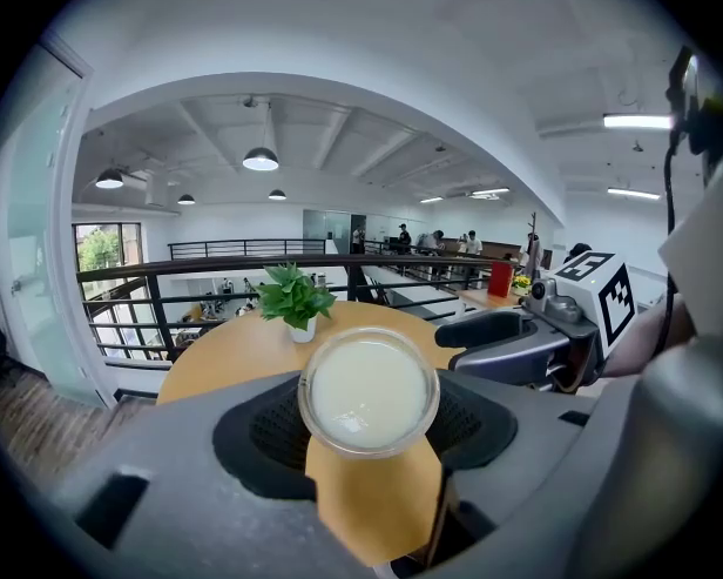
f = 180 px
the depth at the cup at column 369, row 391? Answer: Around 0.07 meters
Not the pixel distance, the real one: how far is the cup at column 369, row 391 from the spot at column 249, row 233? Answer: Around 6.76 meters
What's the z-distance of the spot at column 289, row 235 from the camera? Answer: Around 5.82 meters
Depth reading at the spot at column 430, row 275? Answer: Around 4.17 meters
Please give distance of the spot at column 501, row 289 from the spot at column 439, row 338. Answer: Around 1.46 meters
Give me the depth of the spot at column 285, row 200. Answer: Around 5.39 meters
Next, the distance between the spot at column 289, row 235 and the spot at column 285, row 200. Answer: Around 1.23 meters
